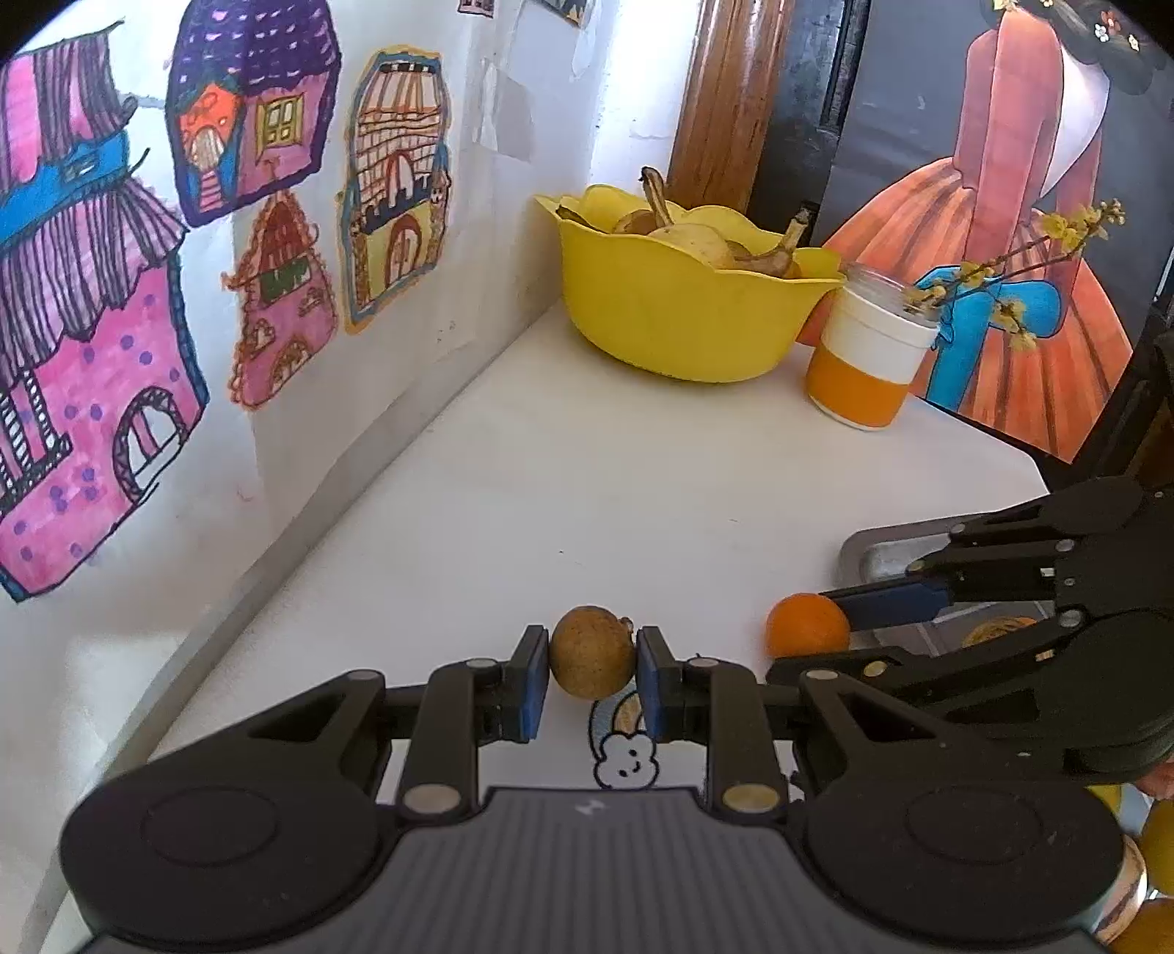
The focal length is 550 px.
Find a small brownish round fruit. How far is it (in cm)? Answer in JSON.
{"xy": [591, 661], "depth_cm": 14.3}
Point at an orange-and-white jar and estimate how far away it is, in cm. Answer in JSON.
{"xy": [866, 360], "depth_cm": 32.6}
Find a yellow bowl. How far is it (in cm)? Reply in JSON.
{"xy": [661, 309], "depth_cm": 29.5}
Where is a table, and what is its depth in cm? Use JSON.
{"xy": [588, 478], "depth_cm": 26.1}
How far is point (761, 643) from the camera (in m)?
0.203
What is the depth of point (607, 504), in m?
0.250
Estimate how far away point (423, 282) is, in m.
0.210
